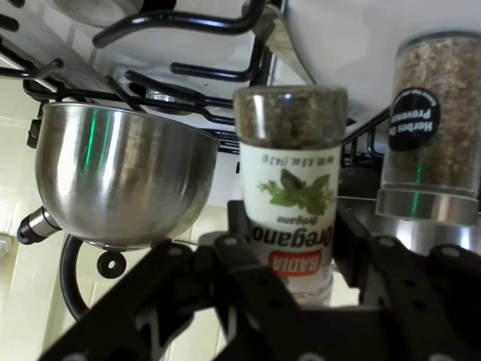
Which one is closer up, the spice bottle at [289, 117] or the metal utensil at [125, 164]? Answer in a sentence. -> Of the two, the spice bottle at [289, 117] and the metal utensil at [125, 164], the one nearest the camera is the spice bottle.
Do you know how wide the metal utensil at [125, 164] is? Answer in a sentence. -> The metal utensil at [125, 164] is roughly 17.5 centimeters across.
